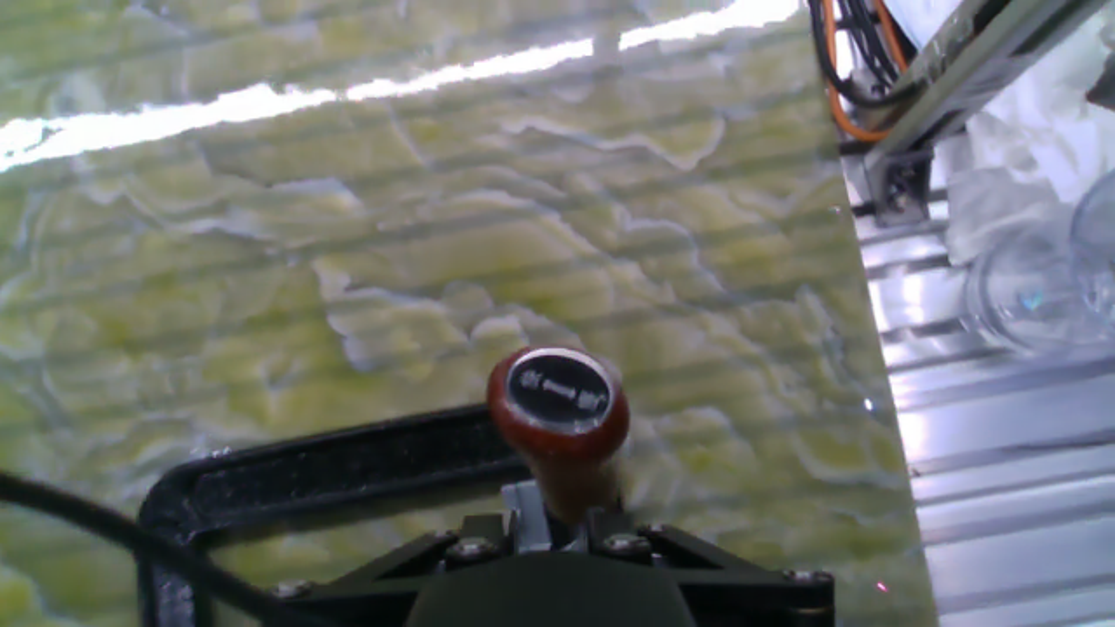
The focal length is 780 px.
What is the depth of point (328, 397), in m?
0.493
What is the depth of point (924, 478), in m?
0.459
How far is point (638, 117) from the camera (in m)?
0.496
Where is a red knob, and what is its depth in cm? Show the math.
Position in the image: (554, 394)
Edge pixels: (522, 457), (622, 393)
Size in the image = sqrt((622 - 522)**2 + (457 - 393)**2) = 119 px
Real size ~ 4.2 cm
Distance from the camera = focal length * real size / size in the image = 780 * 4.2 / 119 = 27.5 cm
